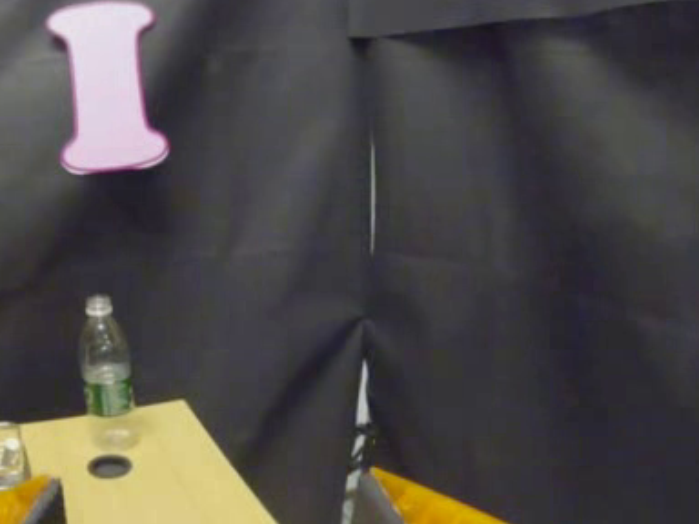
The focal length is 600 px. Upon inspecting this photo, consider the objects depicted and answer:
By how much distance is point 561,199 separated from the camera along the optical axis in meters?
0.75

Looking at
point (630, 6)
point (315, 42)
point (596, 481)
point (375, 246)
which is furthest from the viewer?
point (375, 246)

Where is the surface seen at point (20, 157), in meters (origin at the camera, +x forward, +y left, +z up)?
(0.743, 0.475, 0.180)

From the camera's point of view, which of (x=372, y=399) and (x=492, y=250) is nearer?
(x=492, y=250)

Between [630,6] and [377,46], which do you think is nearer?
[630,6]

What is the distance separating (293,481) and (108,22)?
1069 mm

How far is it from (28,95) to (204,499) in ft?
2.25

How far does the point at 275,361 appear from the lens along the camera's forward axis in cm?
105.4

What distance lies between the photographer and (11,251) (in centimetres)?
75.6

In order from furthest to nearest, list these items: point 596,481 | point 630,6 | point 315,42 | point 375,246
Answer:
point 375,246 → point 315,42 → point 596,481 → point 630,6

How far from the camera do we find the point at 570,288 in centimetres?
75.7

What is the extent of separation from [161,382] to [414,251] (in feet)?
1.66

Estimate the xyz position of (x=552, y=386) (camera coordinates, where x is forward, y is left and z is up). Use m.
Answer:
(0.798, -0.304, -0.199)

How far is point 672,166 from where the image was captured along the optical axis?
2.013 ft

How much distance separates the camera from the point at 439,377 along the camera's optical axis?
98.2 centimetres

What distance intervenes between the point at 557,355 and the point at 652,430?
0.622ft

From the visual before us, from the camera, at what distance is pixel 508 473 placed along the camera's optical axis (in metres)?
0.87

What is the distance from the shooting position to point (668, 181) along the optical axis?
62.1 cm

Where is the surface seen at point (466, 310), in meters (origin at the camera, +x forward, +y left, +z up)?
(0.917, -0.191, -0.086)

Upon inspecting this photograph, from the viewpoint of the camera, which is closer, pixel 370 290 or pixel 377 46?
pixel 377 46

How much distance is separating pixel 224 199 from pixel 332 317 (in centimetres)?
32.8

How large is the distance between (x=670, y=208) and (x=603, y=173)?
0.11m

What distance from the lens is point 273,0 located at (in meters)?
0.91
